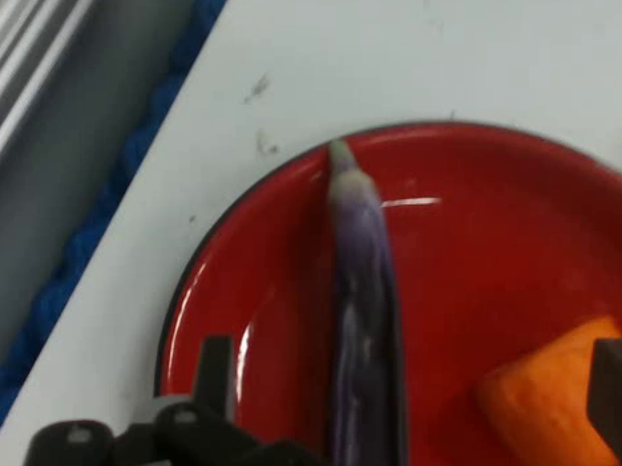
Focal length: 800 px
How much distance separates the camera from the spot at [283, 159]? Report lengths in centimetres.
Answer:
37.1
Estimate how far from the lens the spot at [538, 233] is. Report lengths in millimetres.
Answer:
363
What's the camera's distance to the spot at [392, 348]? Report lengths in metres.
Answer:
0.325
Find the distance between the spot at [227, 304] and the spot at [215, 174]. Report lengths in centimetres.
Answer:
6.5
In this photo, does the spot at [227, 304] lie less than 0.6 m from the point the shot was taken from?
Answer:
yes
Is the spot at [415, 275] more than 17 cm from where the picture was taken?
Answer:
yes
